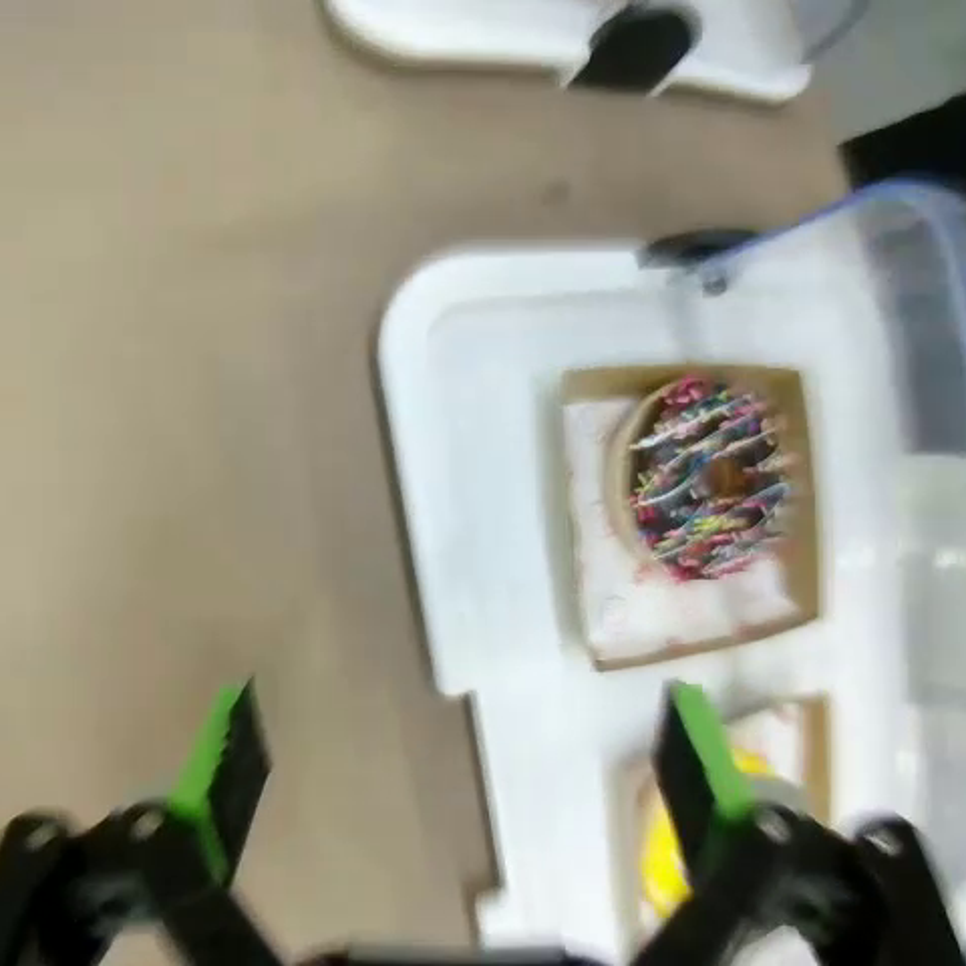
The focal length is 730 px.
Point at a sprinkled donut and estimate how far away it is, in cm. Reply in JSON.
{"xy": [711, 492], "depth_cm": 31.2}
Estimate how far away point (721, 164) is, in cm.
37.5
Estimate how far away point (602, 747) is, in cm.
32.7
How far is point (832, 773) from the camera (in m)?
0.34
